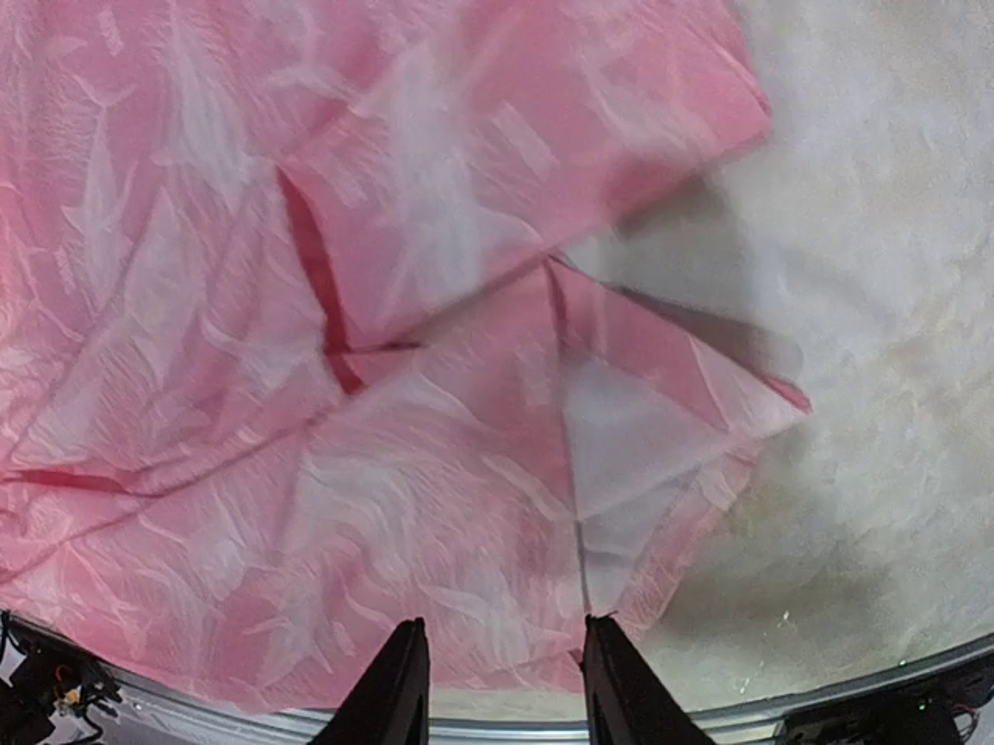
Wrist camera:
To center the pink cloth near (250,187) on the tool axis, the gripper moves 9.2 centimetres left and 7.6 centimetres up.
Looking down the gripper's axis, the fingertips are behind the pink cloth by 12.3 centimetres.
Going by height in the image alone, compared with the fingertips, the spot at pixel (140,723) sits lower.
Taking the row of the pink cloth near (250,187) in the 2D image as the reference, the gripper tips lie below it.
